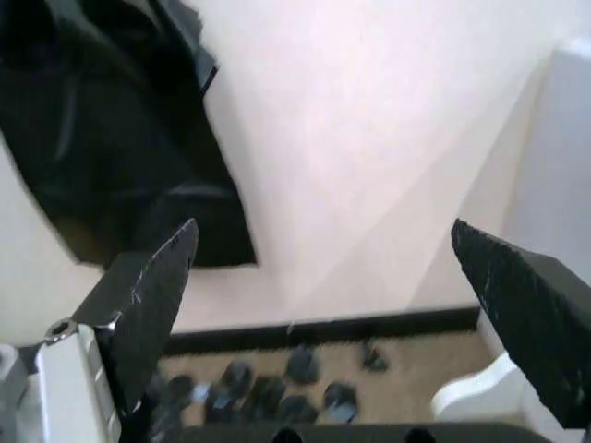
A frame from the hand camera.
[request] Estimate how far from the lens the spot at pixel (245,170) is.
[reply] About 47.1 centimetres from the camera.
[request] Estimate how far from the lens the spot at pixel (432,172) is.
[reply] About 46.4 centimetres from the camera.
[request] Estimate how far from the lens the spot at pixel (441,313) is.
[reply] About 57.9 centimetres from the camera.
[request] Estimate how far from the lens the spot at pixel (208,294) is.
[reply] About 58.3 centimetres from the camera.
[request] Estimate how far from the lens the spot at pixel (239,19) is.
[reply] About 38.5 centimetres from the camera.
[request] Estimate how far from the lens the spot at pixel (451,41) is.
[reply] About 38.9 centimetres from the camera.
